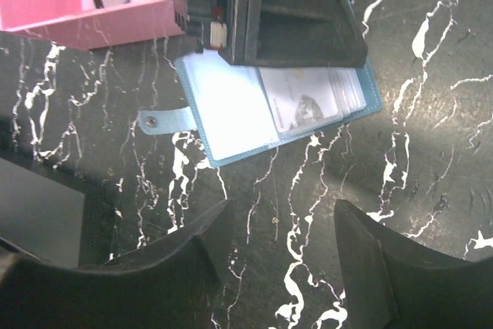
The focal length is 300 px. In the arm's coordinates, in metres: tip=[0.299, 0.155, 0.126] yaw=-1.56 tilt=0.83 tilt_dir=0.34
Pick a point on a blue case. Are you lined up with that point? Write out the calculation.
Blue case: pixel (159, 123)
Spot straight below the gripper: (326, 177)
Offset right in the image ~ -0.140 m
Offset up in the image ~ 0.048 m
Image right, in the arm's axes = (cos(yaw), sin(yaw)) = (cos(-1.56), sin(-1.56)) = (0.011, -1.000)
Image up, in the arm's axes = (-sin(yaw), cos(yaw)) = (1.000, 0.011)
Move = offset right * image right + offset up * image up = -0.140 * (0.011, -1.000) + 0.048 * (1.000, 0.011) = (0.046, 0.141) m
Target = tip + move = (0.299, 0.155) + (0.046, 0.141) = (0.345, 0.296) m
Length of the move = sqrt(0.046**2 + 0.141**2) = 0.148 m
Lined up (within 0.02 m)? 0.148 >= 0.02, so no
